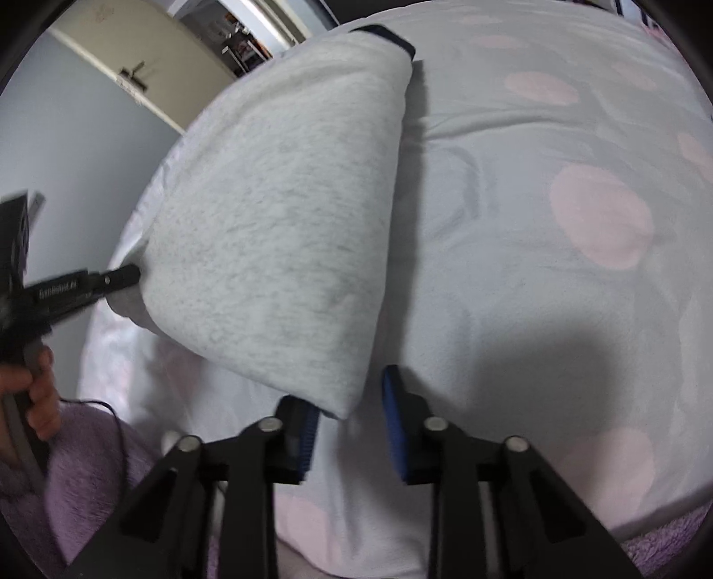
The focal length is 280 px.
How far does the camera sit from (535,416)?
9.7 centimetres

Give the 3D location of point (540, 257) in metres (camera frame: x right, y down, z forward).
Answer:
(0.101, -0.022, 0.121)

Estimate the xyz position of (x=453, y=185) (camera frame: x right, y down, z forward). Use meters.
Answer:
(0.067, -0.075, 0.162)

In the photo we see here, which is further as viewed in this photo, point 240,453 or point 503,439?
point 503,439

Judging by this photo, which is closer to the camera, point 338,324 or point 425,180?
point 338,324

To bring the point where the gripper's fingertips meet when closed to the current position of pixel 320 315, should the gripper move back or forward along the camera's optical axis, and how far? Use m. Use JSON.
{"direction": "back", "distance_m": 0.023}

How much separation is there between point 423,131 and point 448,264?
0.129 meters

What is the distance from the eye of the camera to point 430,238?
157 mm

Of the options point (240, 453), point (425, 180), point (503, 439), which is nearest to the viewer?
point (240, 453)

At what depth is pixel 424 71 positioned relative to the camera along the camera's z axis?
0.226m

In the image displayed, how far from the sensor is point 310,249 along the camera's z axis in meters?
0.113

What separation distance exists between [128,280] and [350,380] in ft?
0.583

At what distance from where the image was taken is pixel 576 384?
9.2cm

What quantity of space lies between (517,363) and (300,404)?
100 millimetres

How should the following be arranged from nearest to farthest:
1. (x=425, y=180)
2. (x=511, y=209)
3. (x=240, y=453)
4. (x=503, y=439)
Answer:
(x=240, y=453) → (x=503, y=439) → (x=511, y=209) → (x=425, y=180)

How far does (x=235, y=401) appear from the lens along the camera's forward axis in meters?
0.184

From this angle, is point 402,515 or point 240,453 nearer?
point 240,453

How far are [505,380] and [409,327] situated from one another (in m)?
0.059

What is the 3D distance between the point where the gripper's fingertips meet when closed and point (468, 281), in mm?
76

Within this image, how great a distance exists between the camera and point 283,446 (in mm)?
76

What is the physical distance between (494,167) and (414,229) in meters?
0.075

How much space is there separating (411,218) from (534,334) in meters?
0.103

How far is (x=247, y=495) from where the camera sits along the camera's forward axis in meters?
0.051

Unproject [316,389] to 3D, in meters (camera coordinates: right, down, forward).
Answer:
(-0.014, 0.036, 0.102)

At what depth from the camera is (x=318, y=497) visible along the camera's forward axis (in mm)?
128

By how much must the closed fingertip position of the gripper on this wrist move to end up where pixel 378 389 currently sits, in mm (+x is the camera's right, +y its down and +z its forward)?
(12, 12, 10)

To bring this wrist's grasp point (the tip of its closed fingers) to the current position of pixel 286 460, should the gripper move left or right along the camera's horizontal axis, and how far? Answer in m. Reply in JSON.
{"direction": "left", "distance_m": 0.022}
